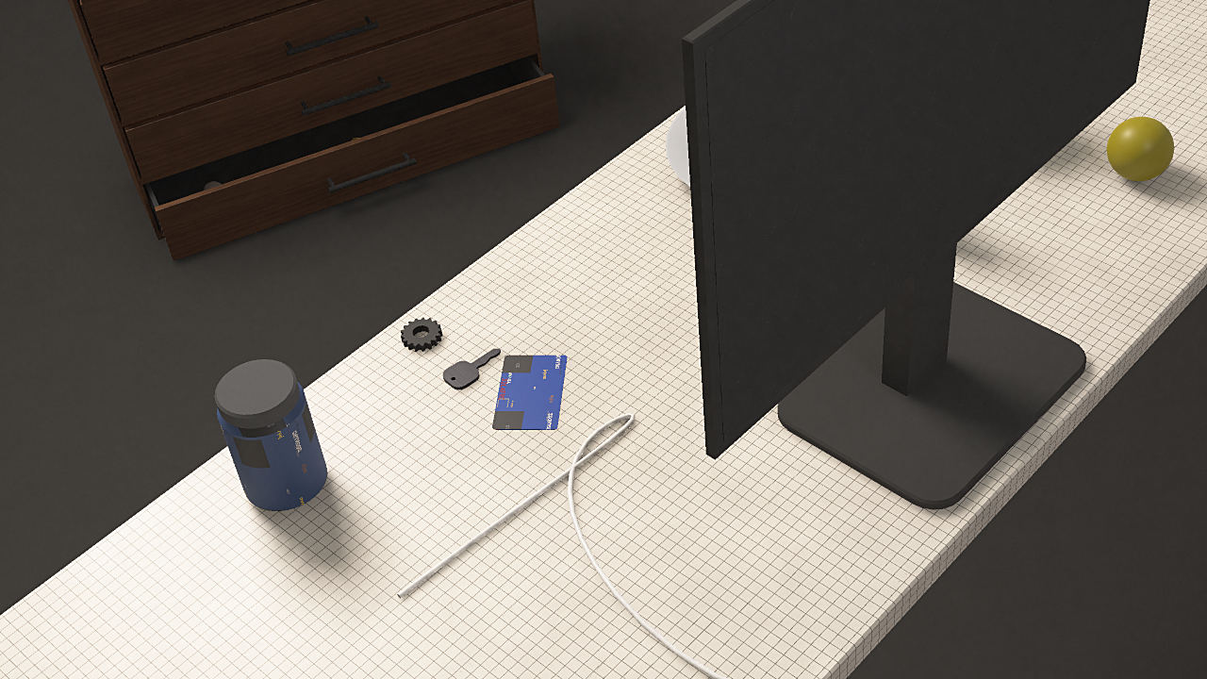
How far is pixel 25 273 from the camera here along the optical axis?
9.629ft

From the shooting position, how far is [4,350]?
279.2 centimetres

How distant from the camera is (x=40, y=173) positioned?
315.0 centimetres

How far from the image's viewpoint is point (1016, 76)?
1169 millimetres

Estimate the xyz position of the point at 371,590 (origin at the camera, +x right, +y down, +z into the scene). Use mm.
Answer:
(-174, 188, 1222)

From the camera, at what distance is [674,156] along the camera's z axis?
1.541 meters

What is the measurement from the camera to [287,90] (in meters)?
2.881

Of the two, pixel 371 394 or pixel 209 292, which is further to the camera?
pixel 209 292

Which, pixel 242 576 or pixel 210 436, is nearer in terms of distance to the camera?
pixel 242 576

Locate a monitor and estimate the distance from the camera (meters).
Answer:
(876, 212), 1.101 meters

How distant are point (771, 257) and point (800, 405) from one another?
1.015ft

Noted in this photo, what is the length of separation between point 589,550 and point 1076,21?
1.751 feet

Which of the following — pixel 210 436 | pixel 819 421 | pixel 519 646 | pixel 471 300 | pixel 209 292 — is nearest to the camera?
pixel 519 646

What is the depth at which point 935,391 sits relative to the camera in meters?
1.307

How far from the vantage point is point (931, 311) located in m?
1.267

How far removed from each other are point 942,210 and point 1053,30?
0.154 meters

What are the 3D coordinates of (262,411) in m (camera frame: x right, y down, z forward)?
(-0.253, 0.054, 1.210)

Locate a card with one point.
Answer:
(530,392)

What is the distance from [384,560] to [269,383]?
0.527 ft
